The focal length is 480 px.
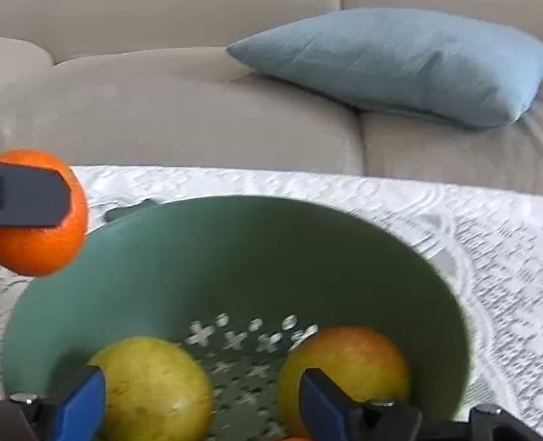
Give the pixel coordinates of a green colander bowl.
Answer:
(421, 291)

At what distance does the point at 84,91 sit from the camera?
0.742 meters

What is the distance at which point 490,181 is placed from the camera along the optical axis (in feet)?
1.752

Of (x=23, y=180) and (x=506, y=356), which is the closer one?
(x=23, y=180)

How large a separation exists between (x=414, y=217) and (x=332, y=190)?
86 mm

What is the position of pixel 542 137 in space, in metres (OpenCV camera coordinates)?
(0.378, -0.119, 0.602)

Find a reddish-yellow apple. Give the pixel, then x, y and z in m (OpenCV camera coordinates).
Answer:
(349, 364), at (0.034, 0.059, 0.199)

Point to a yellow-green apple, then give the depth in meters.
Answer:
(152, 403), 0.186 meters

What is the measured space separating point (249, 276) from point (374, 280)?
0.076 m

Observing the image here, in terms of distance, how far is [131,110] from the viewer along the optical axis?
2.181ft

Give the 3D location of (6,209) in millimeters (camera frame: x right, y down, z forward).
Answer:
(-71, -4, 120)

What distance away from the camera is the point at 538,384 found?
258 millimetres

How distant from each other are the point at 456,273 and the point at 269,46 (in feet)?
1.575

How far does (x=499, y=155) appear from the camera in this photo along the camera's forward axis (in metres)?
0.568

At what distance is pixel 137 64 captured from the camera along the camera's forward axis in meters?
0.890

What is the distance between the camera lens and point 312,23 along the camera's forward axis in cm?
71.4

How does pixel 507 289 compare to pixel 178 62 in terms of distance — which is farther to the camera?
pixel 178 62

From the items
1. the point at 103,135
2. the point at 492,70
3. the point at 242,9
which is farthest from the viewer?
the point at 242,9

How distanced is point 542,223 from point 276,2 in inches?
34.82

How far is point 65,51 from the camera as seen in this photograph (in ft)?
3.836
